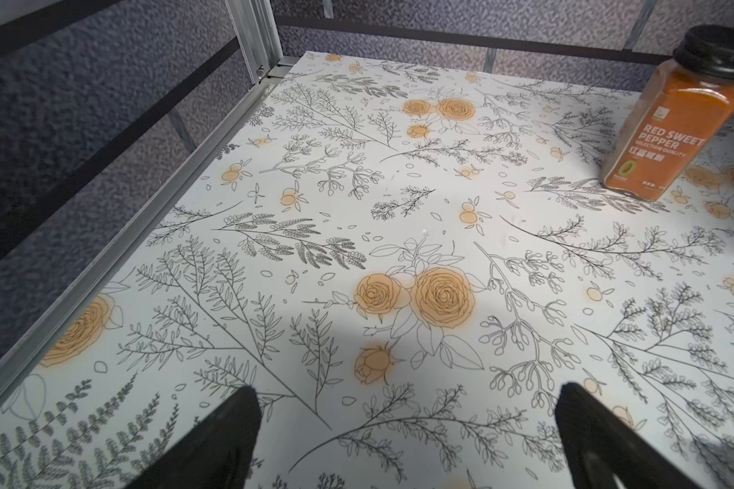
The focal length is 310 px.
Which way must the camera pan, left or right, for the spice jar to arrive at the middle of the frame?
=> right
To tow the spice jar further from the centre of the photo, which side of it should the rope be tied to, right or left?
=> right
